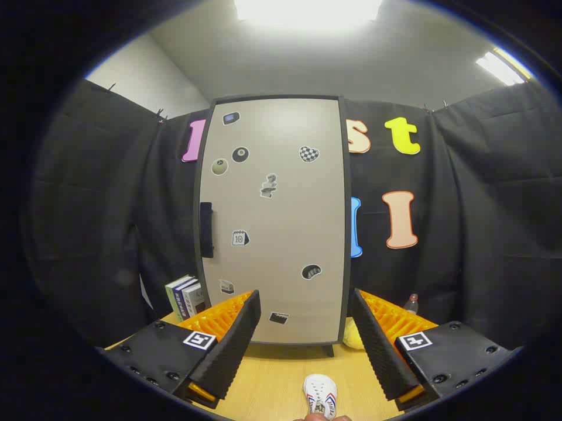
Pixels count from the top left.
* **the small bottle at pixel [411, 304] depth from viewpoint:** 52 centimetres
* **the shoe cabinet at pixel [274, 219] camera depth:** 45 centimetres
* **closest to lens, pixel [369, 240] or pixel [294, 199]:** pixel [294, 199]
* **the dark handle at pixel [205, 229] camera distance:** 44 centimetres
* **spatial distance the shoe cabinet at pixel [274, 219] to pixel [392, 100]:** 274 centimetres
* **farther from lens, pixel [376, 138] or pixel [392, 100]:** pixel [392, 100]
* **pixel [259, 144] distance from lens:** 46 centimetres
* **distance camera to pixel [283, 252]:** 45 centimetres
